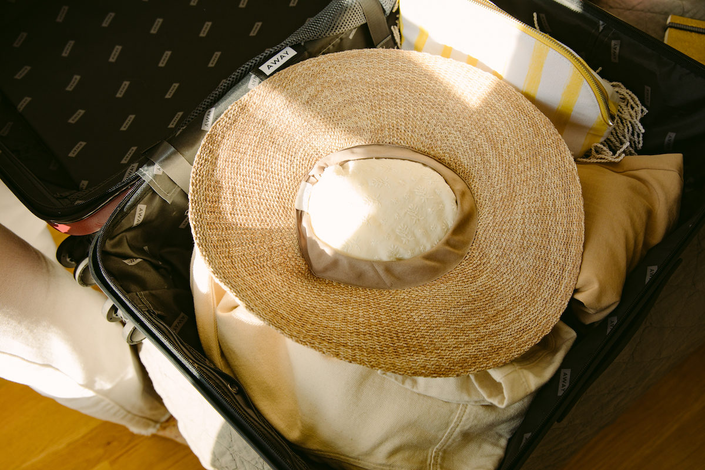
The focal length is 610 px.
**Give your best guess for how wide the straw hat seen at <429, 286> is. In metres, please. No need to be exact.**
0.40

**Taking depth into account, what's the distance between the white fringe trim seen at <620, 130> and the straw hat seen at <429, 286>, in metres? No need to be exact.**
0.30

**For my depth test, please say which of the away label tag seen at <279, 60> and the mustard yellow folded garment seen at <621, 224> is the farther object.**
away label tag

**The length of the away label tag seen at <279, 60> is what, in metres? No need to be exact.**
0.06

